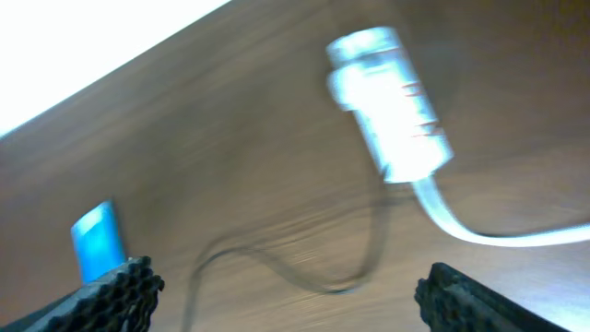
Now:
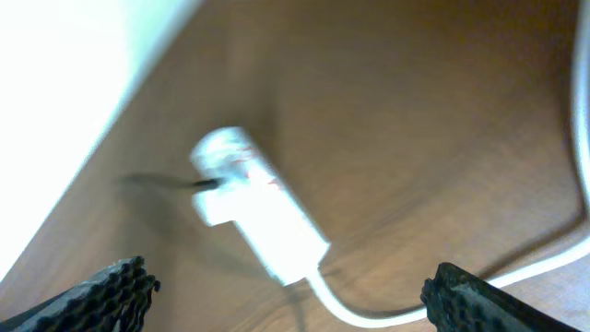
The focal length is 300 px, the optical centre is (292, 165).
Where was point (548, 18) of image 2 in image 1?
out of view
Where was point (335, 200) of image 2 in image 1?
[465, 125]
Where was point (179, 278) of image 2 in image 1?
[266, 155]
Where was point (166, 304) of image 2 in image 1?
[241, 176]
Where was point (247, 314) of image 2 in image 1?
[331, 204]
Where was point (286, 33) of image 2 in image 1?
out of view
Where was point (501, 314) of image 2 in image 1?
on the gripper
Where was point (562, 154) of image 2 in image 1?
out of view
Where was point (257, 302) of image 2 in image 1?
[348, 195]
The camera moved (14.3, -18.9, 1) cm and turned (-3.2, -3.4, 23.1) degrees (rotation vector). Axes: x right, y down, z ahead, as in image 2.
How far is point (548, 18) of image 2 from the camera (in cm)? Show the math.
Same point in image 1: out of view, so can't triangulate
Depth ≈ 25.6 cm
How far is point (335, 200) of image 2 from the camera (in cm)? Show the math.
Same point in image 1: (465, 125)
Lens distortion: small
Without the rotation = (465, 125) rotated by (3.2, 3.4, -23.1) degrees = (457, 35)
Shift in y = 35 - 200 = -165 px
Pixels from centre = 35 - 165 = -130 px
Depth = (focal length * move down - pixels from centre * move ahead) / shift = (300 * (-18.9) - (-130) * 1) / (-165) = (-5670 - (-130)) / (-165) = -5540 / (-165) = 33.6 cm
